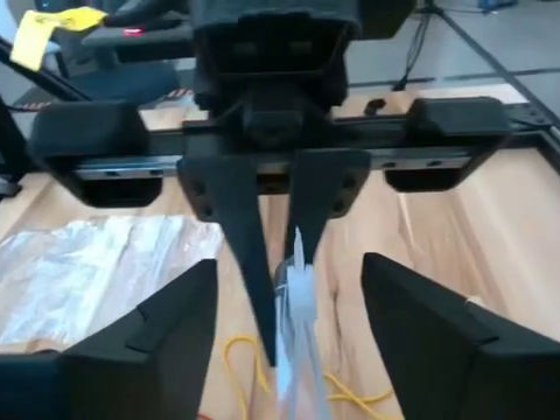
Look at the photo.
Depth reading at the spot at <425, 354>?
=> approx. 7.5cm
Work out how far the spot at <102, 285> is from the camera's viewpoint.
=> approx. 37.9cm
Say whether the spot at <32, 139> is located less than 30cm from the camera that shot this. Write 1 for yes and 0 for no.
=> 1
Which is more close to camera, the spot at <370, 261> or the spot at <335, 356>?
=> the spot at <370, 261>
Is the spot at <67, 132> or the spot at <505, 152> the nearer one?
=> the spot at <67, 132>
